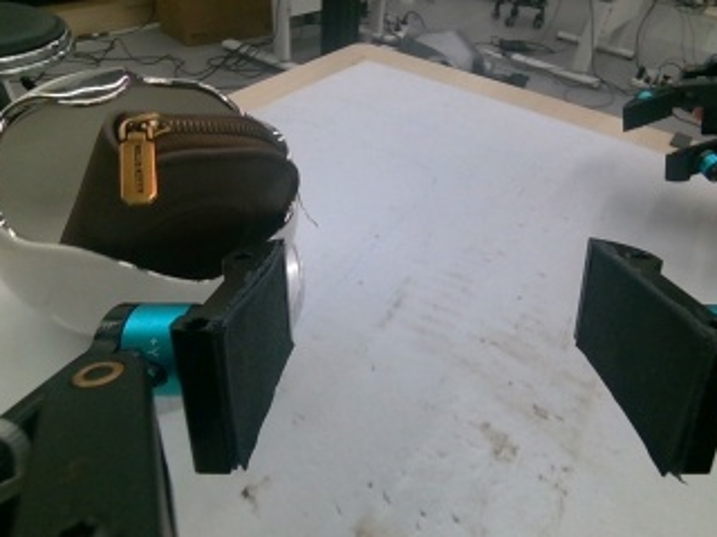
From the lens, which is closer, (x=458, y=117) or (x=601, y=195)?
(x=601, y=195)

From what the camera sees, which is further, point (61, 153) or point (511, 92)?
point (511, 92)

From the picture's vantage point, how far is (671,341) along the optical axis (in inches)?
2.91

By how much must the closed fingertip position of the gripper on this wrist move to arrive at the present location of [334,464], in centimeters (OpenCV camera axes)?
(-2.8, 8.0, 10.4)

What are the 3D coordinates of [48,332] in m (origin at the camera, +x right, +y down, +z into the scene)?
(-0.151, 0.031, 0.248)

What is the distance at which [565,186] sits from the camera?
0.418m

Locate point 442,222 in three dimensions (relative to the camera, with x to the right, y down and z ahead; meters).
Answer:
(0.063, -0.034, 0.361)

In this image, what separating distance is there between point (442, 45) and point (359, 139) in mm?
1615

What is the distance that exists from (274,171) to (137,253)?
0.063m

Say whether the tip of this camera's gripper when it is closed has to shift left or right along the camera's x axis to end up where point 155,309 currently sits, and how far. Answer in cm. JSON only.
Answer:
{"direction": "left", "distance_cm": 5.2}

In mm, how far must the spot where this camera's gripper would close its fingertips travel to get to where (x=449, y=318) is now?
181

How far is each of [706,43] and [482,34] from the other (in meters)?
1.510

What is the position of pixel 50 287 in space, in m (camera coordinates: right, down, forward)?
(-0.117, 0.007, 0.194)

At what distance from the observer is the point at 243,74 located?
211.1 centimetres

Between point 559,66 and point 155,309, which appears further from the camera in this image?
point 559,66

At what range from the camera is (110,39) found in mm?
2287

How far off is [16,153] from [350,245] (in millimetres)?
186

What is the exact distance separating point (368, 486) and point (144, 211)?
144 millimetres

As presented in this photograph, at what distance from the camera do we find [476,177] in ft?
1.363

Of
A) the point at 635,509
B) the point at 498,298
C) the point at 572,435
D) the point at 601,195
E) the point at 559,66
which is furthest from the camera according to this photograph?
the point at 559,66

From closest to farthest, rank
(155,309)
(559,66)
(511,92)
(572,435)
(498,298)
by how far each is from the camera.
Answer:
(155,309) → (572,435) → (498,298) → (511,92) → (559,66)

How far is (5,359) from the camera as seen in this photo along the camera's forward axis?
0.772 ft

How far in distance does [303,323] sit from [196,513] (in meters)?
0.109

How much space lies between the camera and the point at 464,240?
0.347 m

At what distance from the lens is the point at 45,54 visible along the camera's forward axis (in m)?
0.897

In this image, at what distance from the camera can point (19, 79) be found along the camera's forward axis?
36.48 inches

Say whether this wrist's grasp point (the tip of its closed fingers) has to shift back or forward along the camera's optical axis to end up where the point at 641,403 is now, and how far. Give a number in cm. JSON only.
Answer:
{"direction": "back", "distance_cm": 3.1}
